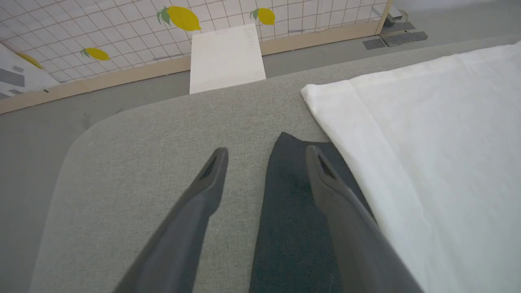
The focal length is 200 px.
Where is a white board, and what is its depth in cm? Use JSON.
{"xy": [225, 57], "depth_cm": 61.3}
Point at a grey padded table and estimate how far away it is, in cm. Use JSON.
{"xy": [154, 154], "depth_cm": 24.2}
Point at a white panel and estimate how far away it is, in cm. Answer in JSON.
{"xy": [439, 162], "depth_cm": 18.3}
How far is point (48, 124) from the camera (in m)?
0.81
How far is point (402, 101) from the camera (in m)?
0.22
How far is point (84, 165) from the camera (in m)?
0.26
